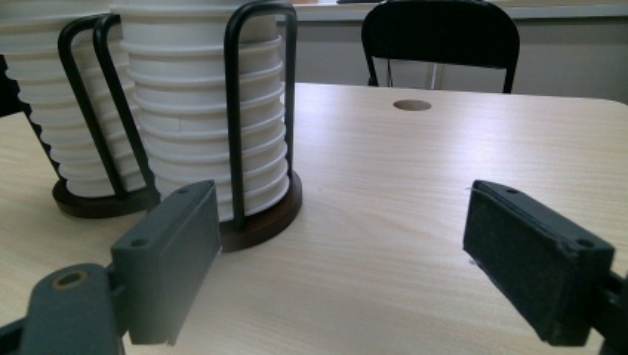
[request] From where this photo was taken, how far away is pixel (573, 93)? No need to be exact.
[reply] 131 centimetres
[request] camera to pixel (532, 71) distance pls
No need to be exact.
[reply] 132 centimetres
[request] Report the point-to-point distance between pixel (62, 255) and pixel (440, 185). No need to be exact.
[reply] 26 centimetres
